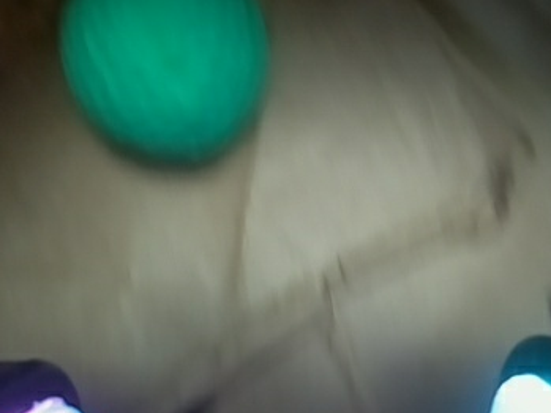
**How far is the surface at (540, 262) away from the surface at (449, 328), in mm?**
24 millimetres

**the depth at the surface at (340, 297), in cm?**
11 centimetres

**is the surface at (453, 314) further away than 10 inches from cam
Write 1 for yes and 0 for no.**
0

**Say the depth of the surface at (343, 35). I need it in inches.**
5 inches

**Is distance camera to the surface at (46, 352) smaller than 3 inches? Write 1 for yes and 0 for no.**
0

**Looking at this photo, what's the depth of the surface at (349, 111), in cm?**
12 centimetres

